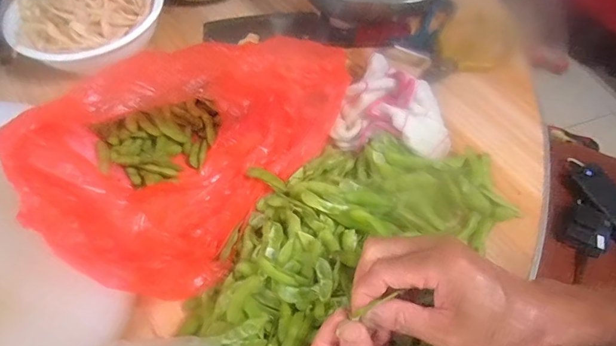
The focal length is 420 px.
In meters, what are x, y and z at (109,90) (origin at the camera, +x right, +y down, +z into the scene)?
(-0.181, -0.075, 0.377)

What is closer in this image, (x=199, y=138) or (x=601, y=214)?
(x=199, y=138)

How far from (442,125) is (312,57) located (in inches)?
6.34

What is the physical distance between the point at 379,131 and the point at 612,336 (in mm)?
262

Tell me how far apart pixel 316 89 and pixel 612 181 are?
668mm

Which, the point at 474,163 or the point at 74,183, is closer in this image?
the point at 74,183

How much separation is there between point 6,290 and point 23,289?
0.015m

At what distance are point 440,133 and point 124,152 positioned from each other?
1.121ft

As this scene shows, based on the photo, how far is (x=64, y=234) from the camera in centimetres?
29.7

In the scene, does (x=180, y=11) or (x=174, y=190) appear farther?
(x=180, y=11)

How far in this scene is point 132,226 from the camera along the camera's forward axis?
0.318 meters

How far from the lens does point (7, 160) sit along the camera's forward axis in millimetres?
291

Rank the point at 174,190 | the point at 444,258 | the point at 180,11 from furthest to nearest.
the point at 180,11 → the point at 174,190 → the point at 444,258

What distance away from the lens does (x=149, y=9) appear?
53.6cm

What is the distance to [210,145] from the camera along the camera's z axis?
0.478 metres

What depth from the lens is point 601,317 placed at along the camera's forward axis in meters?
0.292

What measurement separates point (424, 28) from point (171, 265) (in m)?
0.481

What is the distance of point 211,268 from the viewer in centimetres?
37.4

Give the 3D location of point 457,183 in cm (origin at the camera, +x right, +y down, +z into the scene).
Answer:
(15.1, 1.1, 43.1)

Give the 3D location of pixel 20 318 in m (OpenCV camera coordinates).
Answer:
(-0.242, 0.123, 0.344)

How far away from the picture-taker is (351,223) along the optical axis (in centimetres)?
39.2

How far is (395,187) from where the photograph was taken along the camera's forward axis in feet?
1.374

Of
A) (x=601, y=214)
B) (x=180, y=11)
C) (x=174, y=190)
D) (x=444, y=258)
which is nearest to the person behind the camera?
(x=444, y=258)
